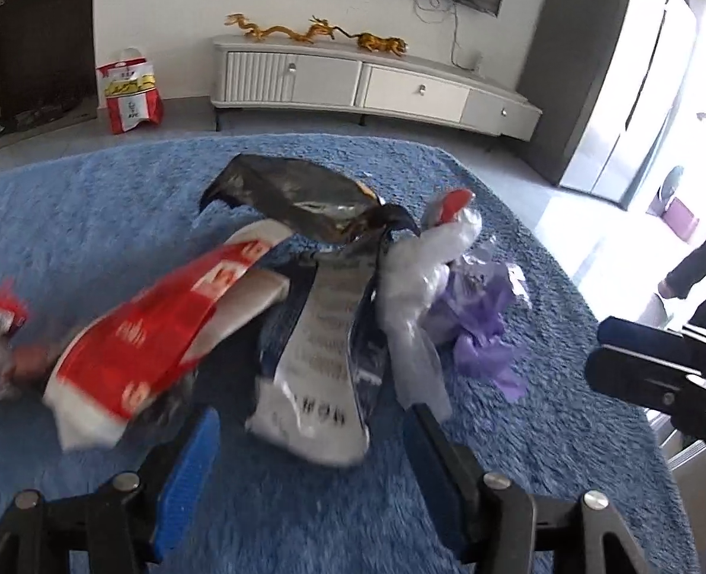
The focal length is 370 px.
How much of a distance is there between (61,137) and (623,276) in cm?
282.3

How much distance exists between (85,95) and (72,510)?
2.620 metres

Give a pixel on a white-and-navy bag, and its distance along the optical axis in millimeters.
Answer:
(317,365), 154 millimeters

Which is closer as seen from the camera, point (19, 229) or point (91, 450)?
point (91, 450)

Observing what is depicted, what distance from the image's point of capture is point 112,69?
3.661ft

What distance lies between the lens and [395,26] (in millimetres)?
1528

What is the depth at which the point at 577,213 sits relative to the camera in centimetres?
173.3

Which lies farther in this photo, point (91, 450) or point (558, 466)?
point (558, 466)

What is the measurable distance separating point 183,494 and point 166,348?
68 mm

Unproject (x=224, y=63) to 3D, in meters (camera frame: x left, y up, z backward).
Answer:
(0.493, 0.930, -1.226)

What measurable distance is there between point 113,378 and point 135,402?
0.50 inches

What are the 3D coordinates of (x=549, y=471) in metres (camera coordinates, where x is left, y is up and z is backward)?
(-0.127, -0.111, -0.183)

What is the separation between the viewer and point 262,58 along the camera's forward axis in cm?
126.0

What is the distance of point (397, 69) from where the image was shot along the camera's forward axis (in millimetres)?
1467

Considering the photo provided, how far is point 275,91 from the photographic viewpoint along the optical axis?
139.2cm

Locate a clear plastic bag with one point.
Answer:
[412, 294]

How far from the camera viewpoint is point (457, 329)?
18.4cm

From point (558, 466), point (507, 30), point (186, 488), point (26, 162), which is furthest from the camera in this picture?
point (507, 30)

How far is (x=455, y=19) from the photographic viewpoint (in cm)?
156.3
